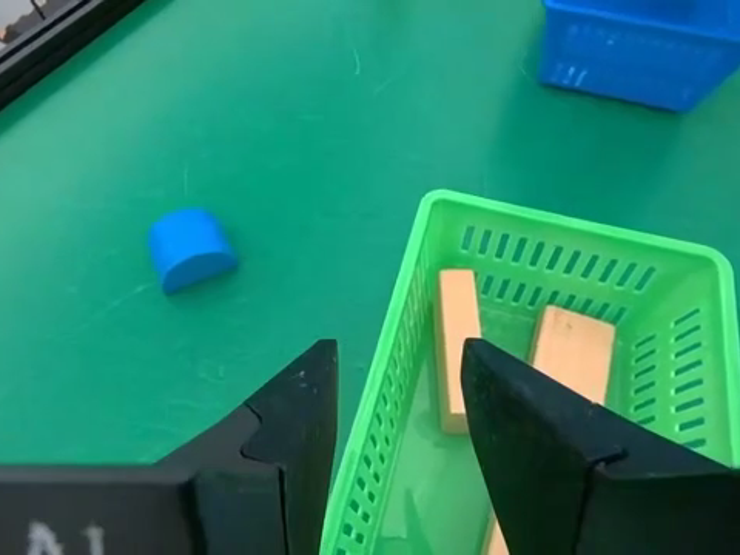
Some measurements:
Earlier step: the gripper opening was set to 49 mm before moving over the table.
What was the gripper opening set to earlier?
49 mm

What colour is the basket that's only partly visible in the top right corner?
Blue

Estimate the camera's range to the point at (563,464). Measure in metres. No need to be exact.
0.06 meters or so.

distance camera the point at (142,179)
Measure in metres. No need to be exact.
About 0.28 meters from the camera.

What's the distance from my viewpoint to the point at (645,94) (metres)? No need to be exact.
Around 0.29 meters.

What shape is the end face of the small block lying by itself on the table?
Roughly a half circle

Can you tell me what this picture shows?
A black gripper is over a green surface with a green plastic basket holding tan blocks, a lone blue block to the left, and part of a blue basket at the top right.

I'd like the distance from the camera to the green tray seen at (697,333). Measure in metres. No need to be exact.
It's about 0.18 meters away.

